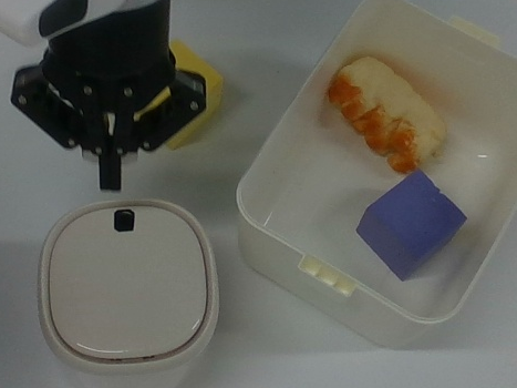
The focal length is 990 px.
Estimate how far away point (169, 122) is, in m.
0.643
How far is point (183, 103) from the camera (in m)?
0.633
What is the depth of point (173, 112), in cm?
63.8
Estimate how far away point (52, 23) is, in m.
0.515
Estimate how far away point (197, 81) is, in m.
0.641
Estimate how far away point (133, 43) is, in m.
0.569
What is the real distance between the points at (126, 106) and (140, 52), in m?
0.059
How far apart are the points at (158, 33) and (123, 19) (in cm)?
3.1
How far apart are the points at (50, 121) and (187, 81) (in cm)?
9.4
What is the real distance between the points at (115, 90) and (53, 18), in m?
0.118
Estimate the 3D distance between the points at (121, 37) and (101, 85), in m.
0.066
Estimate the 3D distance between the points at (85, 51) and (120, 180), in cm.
14.4
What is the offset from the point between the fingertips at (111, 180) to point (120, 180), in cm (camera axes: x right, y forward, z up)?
0.7, -1.0, 0.0
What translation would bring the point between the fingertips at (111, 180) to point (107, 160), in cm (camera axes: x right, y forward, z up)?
0.0, -2.9, 1.4
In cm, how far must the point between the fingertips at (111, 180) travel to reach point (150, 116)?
6.3
